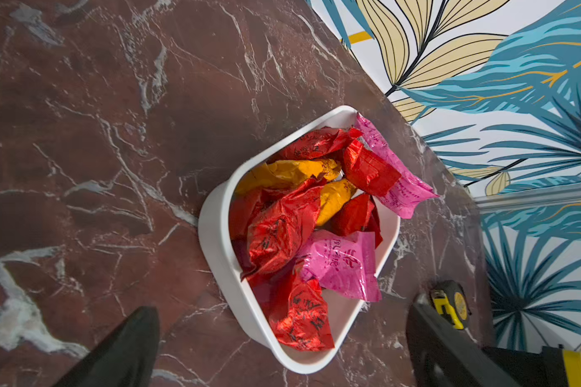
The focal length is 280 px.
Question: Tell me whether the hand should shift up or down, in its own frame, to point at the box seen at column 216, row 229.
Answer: Go down.

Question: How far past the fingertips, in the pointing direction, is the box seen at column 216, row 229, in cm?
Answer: Estimated 9.0cm.

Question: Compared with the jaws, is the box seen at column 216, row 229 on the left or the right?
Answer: Hmm, left.

